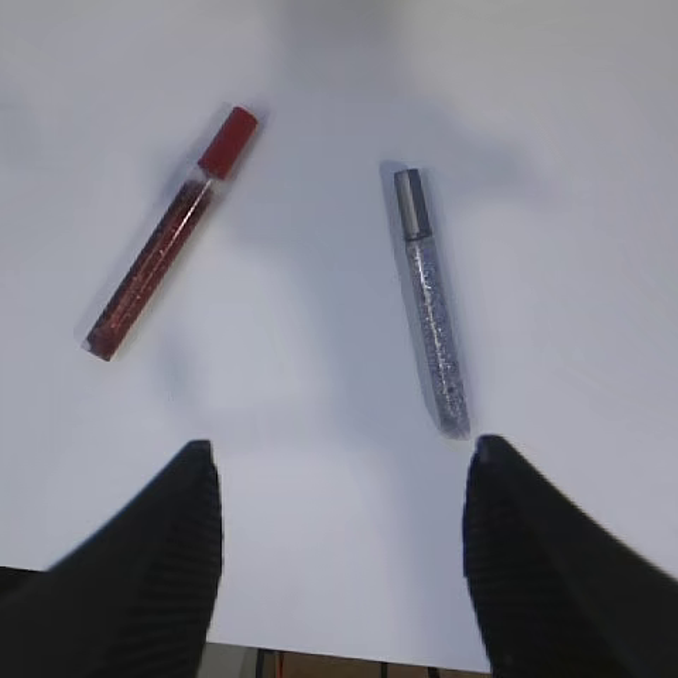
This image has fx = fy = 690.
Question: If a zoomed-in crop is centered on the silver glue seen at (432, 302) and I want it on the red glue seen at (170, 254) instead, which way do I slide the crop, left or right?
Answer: left

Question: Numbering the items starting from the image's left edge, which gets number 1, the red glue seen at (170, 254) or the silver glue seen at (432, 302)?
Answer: the red glue

